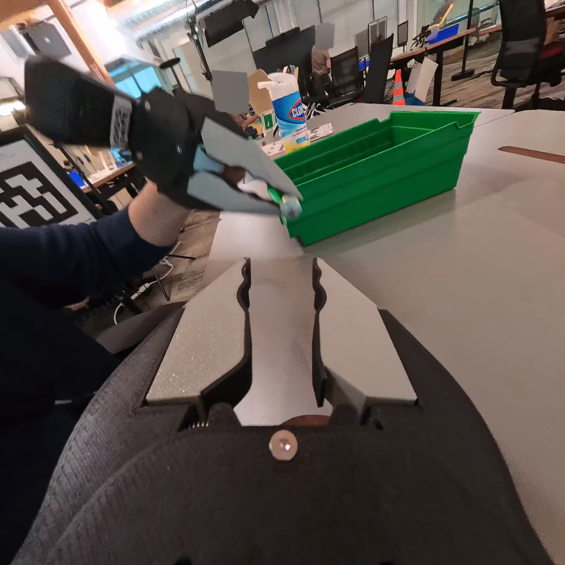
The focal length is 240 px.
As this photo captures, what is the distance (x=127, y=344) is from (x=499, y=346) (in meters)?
0.546

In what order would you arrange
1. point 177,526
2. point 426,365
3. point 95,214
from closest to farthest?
point 177,526
point 426,365
point 95,214

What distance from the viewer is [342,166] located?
0.514 meters

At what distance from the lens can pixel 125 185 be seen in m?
2.149

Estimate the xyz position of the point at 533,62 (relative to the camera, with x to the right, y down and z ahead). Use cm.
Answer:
(188.2, -164.6, 177.7)

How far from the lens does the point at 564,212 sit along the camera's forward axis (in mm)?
275

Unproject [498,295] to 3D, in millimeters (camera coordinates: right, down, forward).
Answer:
(204, 13, 224)

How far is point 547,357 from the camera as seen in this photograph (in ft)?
0.576

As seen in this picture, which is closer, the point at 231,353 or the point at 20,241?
the point at 231,353

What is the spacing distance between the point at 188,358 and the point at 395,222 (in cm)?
37.6

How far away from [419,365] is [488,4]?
804.4 cm

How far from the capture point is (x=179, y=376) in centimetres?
6.8

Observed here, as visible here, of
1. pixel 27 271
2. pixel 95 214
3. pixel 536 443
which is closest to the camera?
pixel 536 443

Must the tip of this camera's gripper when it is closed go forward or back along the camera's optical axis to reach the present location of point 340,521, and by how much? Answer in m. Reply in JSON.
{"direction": "back", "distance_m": 0.113}

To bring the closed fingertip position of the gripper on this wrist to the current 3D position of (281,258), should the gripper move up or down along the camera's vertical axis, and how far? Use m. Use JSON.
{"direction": "up", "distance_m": 0.026}

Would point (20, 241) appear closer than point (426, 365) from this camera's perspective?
No

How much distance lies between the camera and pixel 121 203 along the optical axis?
3.418m

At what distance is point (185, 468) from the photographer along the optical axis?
4.6 cm

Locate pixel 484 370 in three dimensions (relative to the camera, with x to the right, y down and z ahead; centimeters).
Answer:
(15.5, 6.8, 18.2)

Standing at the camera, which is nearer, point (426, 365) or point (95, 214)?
point (426, 365)

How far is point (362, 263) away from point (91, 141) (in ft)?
0.973

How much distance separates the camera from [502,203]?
0.322 meters

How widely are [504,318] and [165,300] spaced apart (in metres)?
2.060

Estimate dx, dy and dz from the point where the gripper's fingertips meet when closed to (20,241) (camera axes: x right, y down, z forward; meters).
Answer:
(-0.354, -0.041, 0.168)

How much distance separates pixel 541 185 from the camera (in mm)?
325

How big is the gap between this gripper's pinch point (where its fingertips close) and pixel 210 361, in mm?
92

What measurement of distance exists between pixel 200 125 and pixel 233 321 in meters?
0.193
